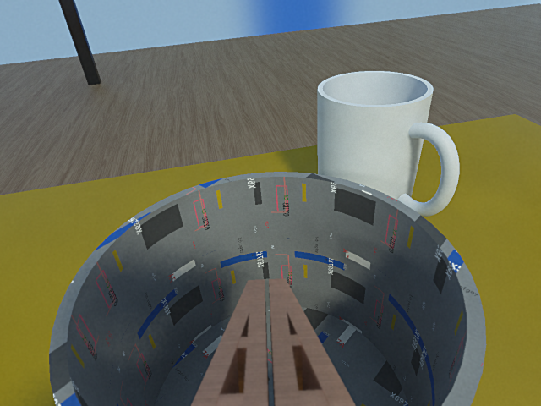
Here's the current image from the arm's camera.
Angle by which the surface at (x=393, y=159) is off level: 89°
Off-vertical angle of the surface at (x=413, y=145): 1°
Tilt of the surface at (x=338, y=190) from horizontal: 90°
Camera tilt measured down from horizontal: 35°
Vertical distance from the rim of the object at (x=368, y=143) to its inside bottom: 9.4 cm
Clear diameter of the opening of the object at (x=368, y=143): 7.0 cm
